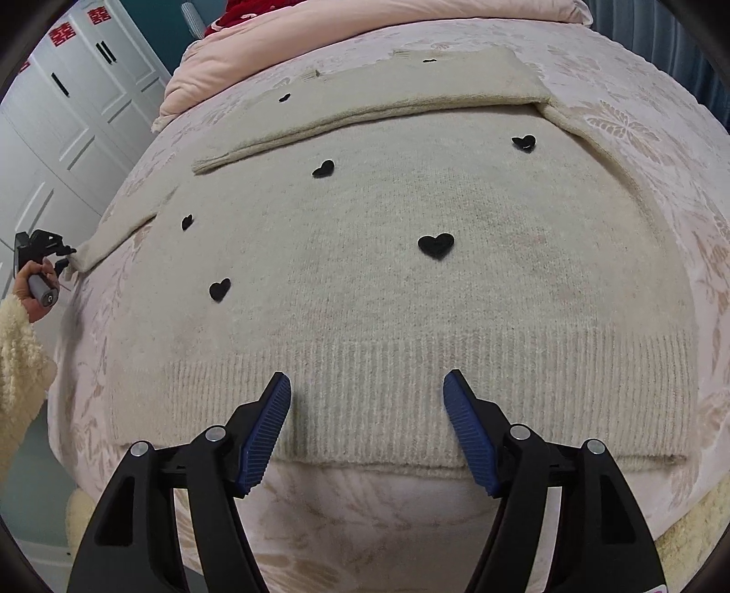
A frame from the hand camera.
bed position in the image: <365, 516>
camera-to-pixel <547, 205> distance: 5.5 inches
cream sweater (x, y): <388, 282>
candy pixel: not in view
